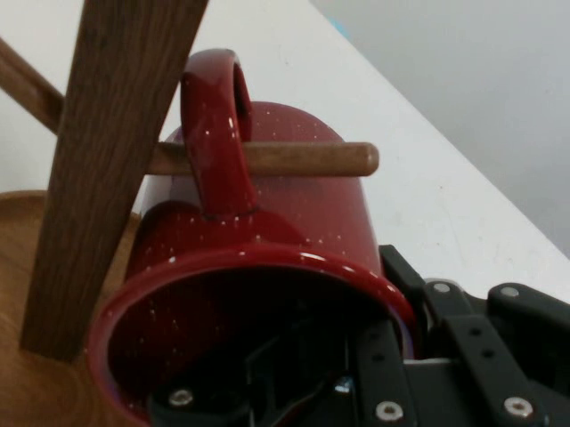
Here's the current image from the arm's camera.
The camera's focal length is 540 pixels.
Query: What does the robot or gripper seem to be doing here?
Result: It seems to be hanging a mug on a wooden rack or taking it off.
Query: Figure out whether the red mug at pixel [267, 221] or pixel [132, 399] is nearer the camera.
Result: the red mug at pixel [267, 221]
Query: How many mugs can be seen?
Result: Just one
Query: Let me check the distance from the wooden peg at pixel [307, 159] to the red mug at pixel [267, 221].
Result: 2.1 centimeters
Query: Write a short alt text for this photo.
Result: A black gripper holds a speckled red mug whose handle is looped over a wooden peg.
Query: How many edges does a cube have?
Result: A cube has twelve edges.
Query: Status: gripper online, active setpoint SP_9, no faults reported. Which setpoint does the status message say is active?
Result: The active setpoint is SP_9.
